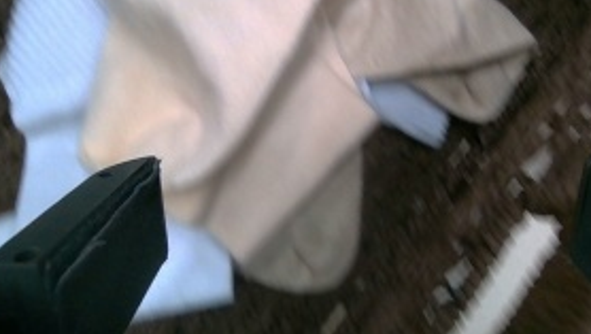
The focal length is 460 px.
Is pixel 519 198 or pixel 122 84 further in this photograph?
pixel 122 84

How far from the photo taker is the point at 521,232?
14.4cm

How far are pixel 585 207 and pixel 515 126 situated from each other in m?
0.11

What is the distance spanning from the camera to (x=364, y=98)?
0.19m

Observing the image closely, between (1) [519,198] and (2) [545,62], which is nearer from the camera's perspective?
(1) [519,198]

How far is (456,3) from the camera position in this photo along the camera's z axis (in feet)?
0.61

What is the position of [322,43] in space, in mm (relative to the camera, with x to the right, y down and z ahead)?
(11, -49, 180)

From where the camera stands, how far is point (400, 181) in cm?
21.0

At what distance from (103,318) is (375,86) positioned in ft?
0.51

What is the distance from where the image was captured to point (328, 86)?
18.1 centimetres

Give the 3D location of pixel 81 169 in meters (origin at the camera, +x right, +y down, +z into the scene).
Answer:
(-0.083, 0.001, 0.184)

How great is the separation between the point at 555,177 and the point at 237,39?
11.6cm

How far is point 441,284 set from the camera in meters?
0.16

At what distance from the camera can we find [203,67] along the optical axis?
16.3cm

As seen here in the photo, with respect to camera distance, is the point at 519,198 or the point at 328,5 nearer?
the point at 519,198

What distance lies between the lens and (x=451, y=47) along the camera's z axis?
18.8 cm

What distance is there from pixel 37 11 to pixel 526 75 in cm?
21.4

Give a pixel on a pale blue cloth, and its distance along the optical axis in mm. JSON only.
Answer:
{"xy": [52, 52], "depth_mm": 172}
